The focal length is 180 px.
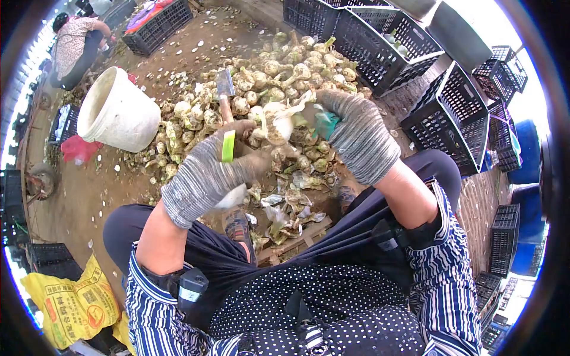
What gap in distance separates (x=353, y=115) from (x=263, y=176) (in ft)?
1.646

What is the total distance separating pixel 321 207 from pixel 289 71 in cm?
47.4

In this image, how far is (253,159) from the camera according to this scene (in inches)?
7.39

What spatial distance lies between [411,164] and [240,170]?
28.3cm

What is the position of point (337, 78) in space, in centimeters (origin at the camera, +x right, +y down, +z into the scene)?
(19.1, -30.5, 47.6)

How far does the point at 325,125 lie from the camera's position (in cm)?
17.5

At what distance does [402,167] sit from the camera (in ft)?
0.542

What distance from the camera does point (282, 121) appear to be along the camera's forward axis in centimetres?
19.8

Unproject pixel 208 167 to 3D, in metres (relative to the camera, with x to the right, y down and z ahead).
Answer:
(-0.069, -0.010, 0.181)

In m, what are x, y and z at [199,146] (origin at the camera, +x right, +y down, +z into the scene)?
(-0.084, -0.035, 0.191)

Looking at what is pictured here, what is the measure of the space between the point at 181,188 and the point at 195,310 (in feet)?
0.817

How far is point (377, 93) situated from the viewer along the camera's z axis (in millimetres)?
546

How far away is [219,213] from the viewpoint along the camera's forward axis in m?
0.622

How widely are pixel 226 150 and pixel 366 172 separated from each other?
0.473 feet

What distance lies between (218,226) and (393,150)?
610mm

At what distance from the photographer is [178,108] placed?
50.4cm

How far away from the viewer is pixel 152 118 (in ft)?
1.949

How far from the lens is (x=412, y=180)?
0.159m
